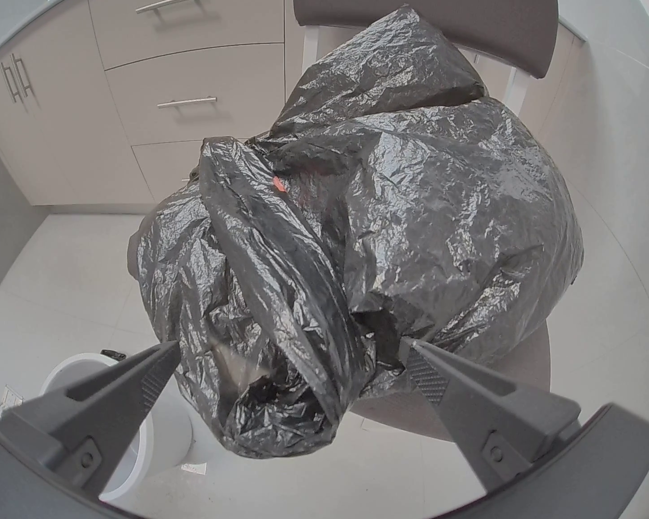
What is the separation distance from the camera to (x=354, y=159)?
144 millimetres

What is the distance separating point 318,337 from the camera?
0.299 feet

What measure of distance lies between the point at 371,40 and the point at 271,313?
23.9 centimetres

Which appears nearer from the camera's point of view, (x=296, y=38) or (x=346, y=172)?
(x=346, y=172)

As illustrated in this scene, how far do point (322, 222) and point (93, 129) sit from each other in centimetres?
75.2

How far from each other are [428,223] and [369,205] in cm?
3.0

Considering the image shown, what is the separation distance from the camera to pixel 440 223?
0.334ft

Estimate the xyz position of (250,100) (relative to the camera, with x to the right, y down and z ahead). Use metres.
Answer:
(-0.157, -0.354, 0.425)

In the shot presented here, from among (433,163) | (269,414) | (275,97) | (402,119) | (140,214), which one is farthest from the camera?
(140,214)

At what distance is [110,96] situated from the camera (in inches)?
13.06

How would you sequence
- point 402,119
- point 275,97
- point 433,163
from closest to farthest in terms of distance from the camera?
point 433,163 → point 402,119 → point 275,97

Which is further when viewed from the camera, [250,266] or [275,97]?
[275,97]

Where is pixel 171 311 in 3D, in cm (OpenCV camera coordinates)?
(-9.2, 3.4, 12.2)

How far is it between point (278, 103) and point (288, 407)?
0.544 meters

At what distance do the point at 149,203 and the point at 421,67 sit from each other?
35.87 inches

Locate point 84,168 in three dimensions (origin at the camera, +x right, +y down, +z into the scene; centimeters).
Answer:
(-78.2, -27.9, 47.3)

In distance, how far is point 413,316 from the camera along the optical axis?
0.095 meters

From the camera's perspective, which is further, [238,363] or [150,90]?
[150,90]

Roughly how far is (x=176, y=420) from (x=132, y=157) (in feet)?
2.303

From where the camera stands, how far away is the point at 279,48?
1.119 ft

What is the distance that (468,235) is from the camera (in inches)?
3.87

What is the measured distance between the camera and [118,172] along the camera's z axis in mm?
516

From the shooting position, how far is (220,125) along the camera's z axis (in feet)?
1.519
